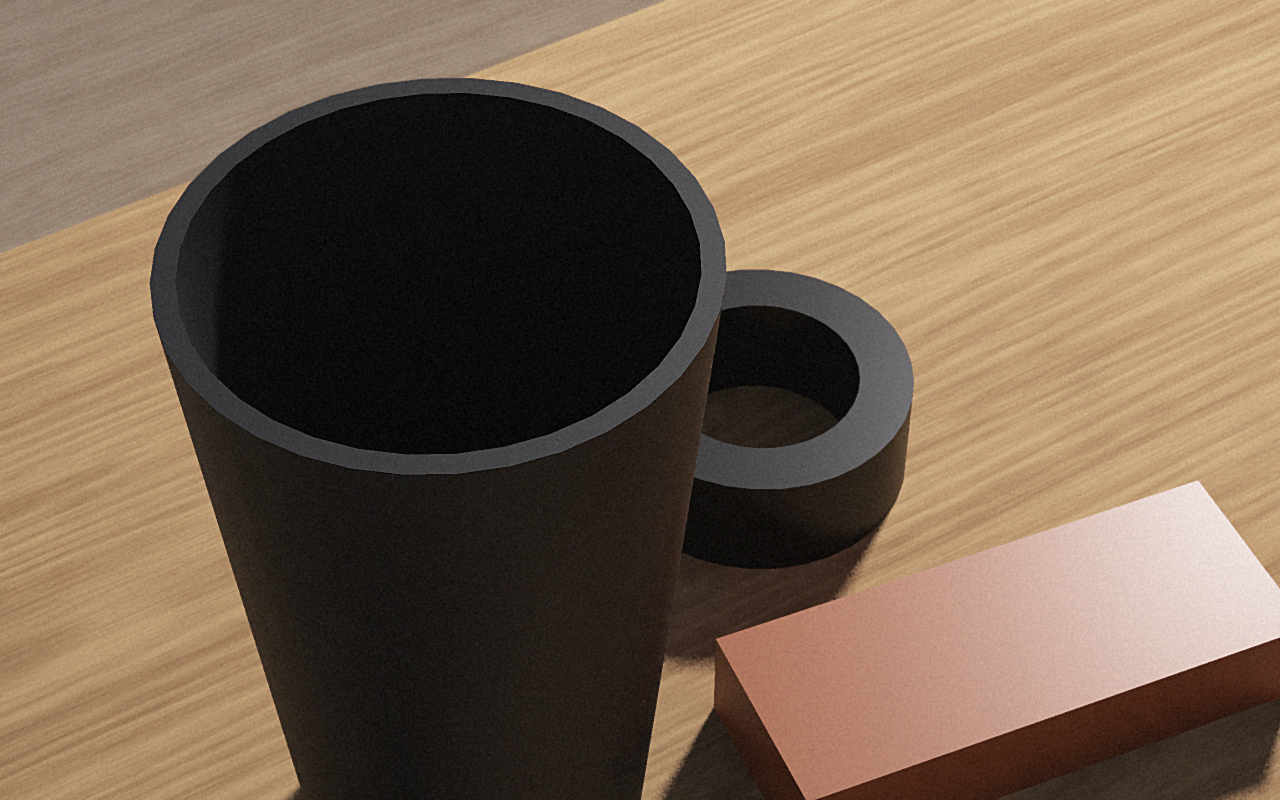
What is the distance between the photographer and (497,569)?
319 mm

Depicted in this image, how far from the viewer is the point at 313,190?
0.351 metres

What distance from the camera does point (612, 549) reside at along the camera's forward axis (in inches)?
12.90

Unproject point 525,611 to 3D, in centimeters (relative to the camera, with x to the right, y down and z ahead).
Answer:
(-1.4, 2.5, 32.8)

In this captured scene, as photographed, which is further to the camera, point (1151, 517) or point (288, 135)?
point (1151, 517)

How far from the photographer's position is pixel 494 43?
1.826 meters

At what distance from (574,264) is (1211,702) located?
4.91 inches

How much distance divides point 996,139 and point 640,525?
20.3cm

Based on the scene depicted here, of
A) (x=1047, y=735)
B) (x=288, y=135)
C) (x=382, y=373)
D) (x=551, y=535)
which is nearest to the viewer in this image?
(x=551, y=535)

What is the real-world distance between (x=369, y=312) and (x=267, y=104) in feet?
4.725

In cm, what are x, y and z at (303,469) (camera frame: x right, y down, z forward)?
(-3.8, 0.8, 30.8)

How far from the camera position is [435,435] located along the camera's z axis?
1.265 ft

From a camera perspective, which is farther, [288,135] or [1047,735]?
[1047,735]

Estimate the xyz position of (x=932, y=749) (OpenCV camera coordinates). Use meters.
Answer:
(0.042, 0.050, 0.394)

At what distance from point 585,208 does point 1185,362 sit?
0.154 metres

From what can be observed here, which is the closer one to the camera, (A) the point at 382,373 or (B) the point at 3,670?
(A) the point at 382,373

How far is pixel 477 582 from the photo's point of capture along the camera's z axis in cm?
32.1

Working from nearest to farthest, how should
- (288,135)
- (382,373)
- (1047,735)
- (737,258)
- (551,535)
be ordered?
1. (551,535)
2. (288,135)
3. (382,373)
4. (1047,735)
5. (737,258)

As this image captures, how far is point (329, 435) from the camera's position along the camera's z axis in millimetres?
376

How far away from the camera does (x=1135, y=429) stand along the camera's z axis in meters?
0.459

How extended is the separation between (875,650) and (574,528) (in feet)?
0.326

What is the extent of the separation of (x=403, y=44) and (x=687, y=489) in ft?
4.962

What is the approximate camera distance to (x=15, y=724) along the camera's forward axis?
41.7 centimetres
